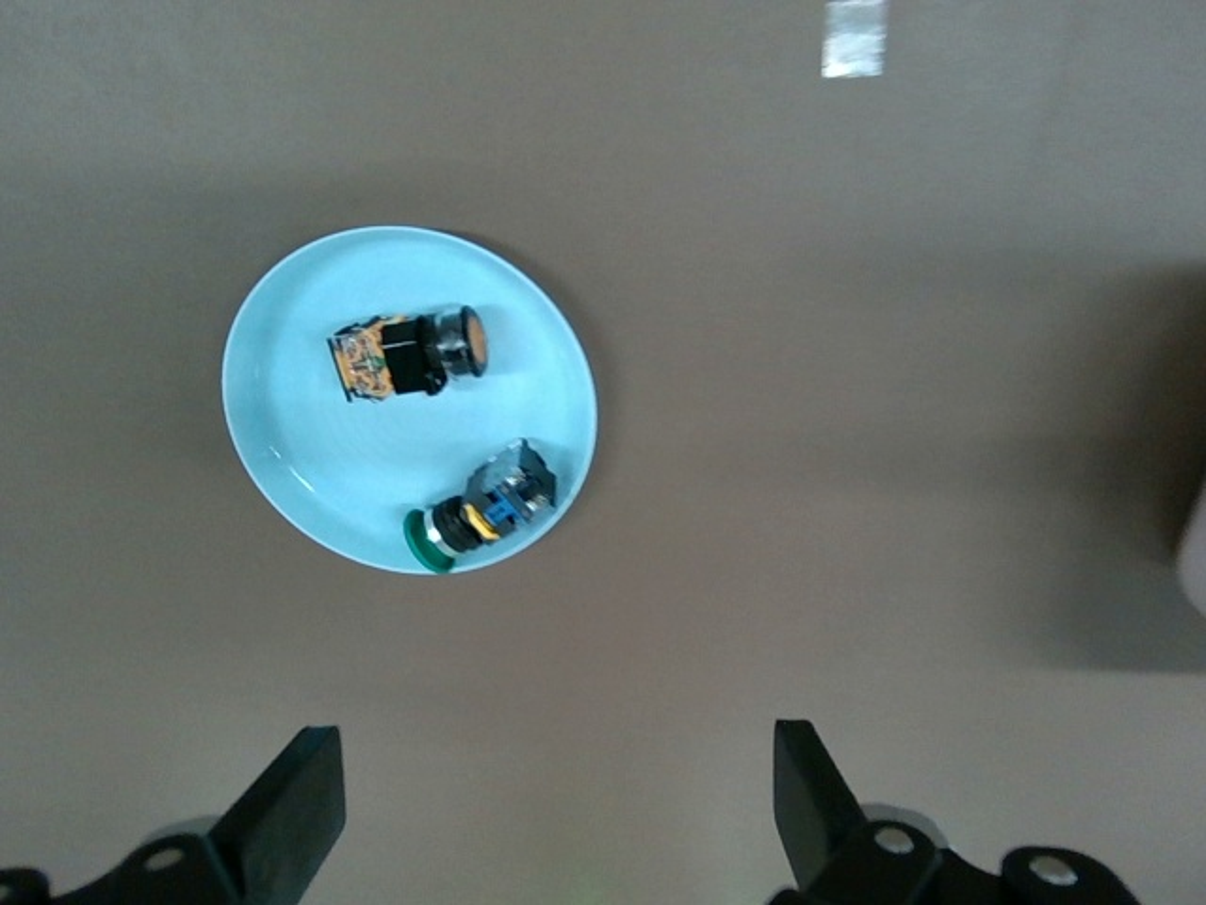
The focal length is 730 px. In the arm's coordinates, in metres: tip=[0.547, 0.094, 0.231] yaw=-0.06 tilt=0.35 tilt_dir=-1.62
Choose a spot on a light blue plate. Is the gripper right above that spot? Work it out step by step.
Light blue plate: pixel (345, 466)
Going straight down, the gripper lands at: (584, 397)
Gap right in the image ≈ -0.131 m
Gap up in the image ≈ -0.041 m
Image right, in the arm's axes = (cos(yaw), sin(yaw)) = (cos(-0.06), sin(-0.06)) = (0.998, -0.060)
Image up, in the arm's axes = (-sin(yaw), cos(yaw)) = (0.060, 0.998)
Move = gap right * image right + gap up * image up = -0.131 * (0.998, -0.060) + (-0.041) * (0.060, 0.998) = (-0.133, -0.033) m
Target = tip + move = (0.547, 0.094) + (-0.133, -0.033) = (0.414, 0.061) m
Length of the move = sqrt((-0.133)^2 + (-0.033)^2) = 0.137 m
Lined up (within 0.02 m)? 0.137 >= 0.02, so no
